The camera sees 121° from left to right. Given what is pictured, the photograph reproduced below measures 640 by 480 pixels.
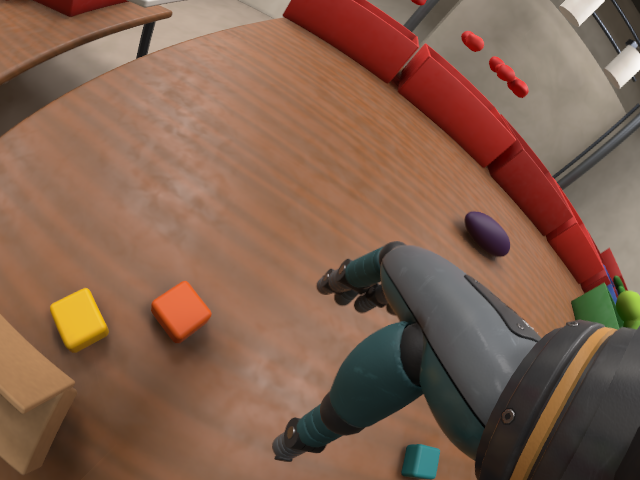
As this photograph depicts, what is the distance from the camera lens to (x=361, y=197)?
1.942 feet

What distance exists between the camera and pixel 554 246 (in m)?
1.398

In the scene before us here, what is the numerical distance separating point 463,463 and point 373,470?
205mm

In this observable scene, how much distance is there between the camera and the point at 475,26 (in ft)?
9.096

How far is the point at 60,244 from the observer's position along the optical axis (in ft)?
0.844

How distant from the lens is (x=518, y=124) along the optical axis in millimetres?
3449

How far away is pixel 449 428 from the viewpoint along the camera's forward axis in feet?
0.218

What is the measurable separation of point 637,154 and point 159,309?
6.413 meters

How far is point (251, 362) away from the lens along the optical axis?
31.9 cm

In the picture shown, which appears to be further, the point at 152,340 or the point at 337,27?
the point at 337,27

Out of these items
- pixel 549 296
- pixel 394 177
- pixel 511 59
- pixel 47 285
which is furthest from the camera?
pixel 511 59

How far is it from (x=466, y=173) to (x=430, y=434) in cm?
97.1

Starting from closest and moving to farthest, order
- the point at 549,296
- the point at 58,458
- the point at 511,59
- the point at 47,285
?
the point at 58,458, the point at 47,285, the point at 549,296, the point at 511,59

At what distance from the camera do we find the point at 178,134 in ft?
1.415

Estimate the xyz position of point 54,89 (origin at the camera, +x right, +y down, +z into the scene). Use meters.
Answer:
(-1.584, -0.898, 1.144)

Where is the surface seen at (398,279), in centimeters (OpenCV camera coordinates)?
(3.1, 1.5, 11.4)

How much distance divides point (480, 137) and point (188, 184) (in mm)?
1245

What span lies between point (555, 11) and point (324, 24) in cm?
373.0

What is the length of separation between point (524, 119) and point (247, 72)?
431.0 centimetres

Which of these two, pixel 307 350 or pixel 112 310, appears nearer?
pixel 112 310

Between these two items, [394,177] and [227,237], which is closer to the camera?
[227,237]

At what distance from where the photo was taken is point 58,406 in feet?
0.472

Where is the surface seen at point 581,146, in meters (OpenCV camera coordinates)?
(3.969, -1.419, 3.219)
